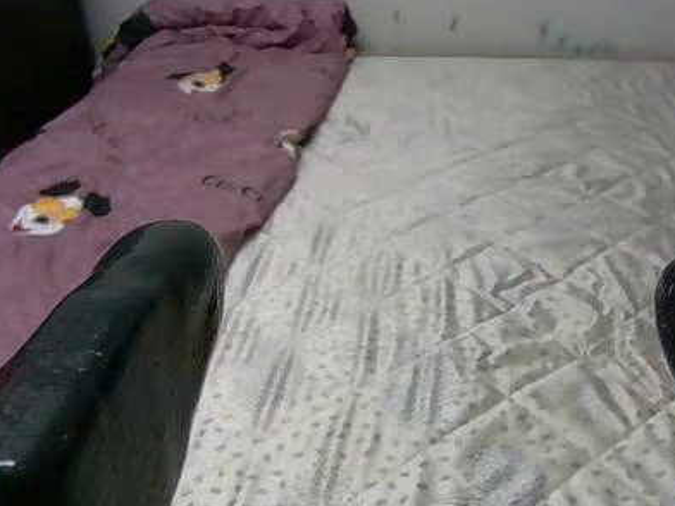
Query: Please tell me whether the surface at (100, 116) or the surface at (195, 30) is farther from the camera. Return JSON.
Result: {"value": "surface at (195, 30)"}
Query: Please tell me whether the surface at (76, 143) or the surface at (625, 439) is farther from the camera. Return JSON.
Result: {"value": "surface at (76, 143)"}
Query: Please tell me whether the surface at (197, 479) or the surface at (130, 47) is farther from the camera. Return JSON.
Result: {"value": "surface at (130, 47)"}
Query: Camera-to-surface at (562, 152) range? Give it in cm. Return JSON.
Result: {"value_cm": 102.1}
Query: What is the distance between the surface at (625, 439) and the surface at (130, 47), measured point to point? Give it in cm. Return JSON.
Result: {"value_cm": 123.9}
